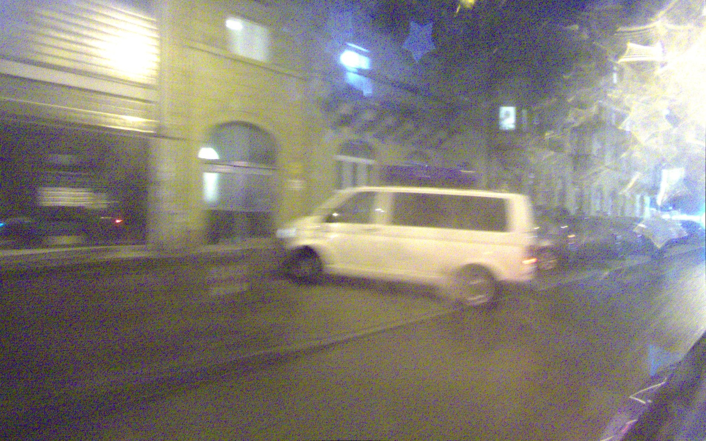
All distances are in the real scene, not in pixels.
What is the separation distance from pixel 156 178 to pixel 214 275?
12.5 ft

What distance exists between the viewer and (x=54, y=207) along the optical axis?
27.0 ft

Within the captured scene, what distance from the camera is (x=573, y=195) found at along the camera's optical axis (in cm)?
2593

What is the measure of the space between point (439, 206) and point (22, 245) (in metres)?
8.95

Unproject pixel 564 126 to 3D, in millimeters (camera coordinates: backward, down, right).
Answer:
(-25304, -6022, 14962)

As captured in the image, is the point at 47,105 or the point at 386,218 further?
the point at 47,105

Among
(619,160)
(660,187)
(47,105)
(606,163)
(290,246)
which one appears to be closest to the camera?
(290,246)

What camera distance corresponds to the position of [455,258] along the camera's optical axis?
241 inches

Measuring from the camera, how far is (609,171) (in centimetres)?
3065

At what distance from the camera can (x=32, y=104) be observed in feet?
26.4

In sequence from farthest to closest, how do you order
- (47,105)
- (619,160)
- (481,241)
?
(619,160), (47,105), (481,241)

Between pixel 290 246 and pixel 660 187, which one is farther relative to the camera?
pixel 660 187

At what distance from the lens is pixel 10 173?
909cm

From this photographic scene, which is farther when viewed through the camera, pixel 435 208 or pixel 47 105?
pixel 47 105

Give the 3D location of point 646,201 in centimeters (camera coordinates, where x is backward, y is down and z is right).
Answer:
(-3847, -151, 3140)

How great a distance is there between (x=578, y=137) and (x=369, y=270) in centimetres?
2692

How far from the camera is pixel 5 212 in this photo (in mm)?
9024

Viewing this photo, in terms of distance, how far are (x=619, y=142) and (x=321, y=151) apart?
32186 mm

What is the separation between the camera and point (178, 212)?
838 cm

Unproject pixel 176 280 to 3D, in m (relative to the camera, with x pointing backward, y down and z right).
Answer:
(-6.48, 1.11, -3.04)

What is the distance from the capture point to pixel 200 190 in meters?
9.99

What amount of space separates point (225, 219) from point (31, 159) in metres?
4.96

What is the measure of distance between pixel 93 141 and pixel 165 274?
4.19 m
